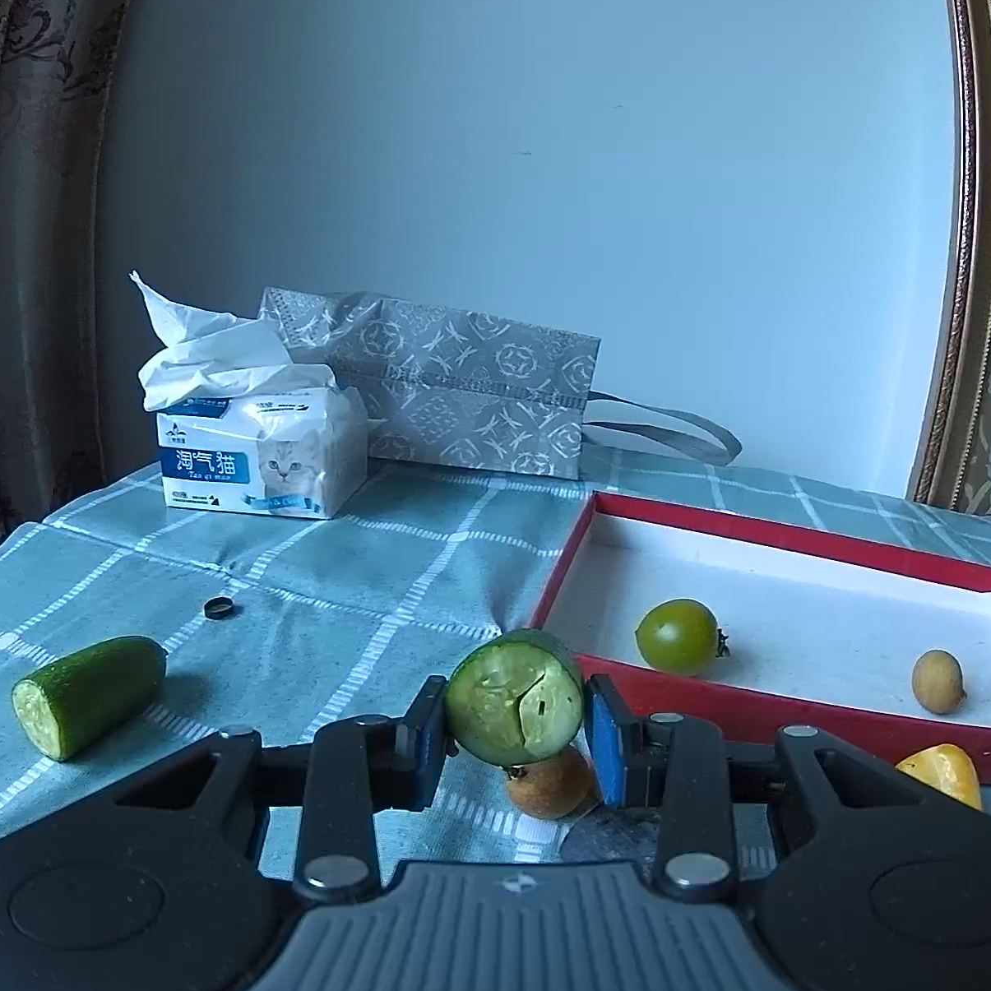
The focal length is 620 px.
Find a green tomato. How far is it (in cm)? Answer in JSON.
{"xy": [679, 635], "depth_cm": 24.9}
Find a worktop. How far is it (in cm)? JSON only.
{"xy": [361, 571], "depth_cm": 32.9}
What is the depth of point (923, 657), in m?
0.25
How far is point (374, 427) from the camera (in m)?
0.47
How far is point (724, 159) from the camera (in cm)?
61.7
